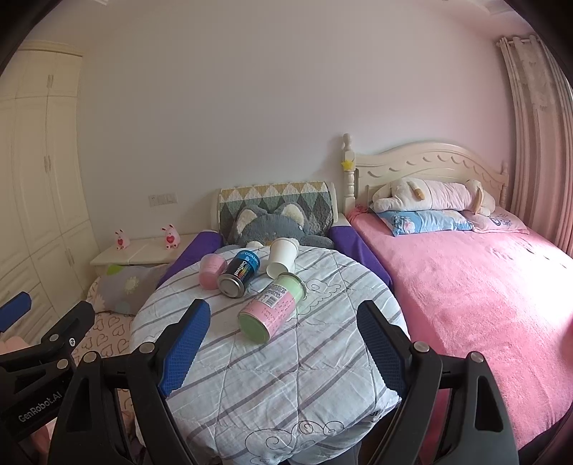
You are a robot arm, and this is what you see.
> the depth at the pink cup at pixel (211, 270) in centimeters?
approximately 47.8 cm
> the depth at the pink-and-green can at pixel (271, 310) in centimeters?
approximately 33.9 cm
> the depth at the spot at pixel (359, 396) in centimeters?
approximately 23.0 cm
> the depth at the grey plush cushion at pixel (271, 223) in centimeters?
approximately 112.7 cm
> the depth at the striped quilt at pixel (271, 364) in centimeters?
approximately 29.6 cm
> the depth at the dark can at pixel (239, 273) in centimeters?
approximately 44.9 cm
